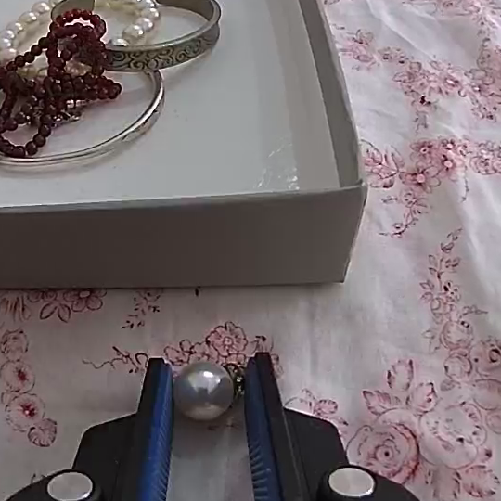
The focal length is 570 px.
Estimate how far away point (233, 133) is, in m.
0.179
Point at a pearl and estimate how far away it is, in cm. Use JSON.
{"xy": [205, 392], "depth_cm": 11.9}
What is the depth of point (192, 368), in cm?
12.3
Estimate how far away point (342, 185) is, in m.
0.132
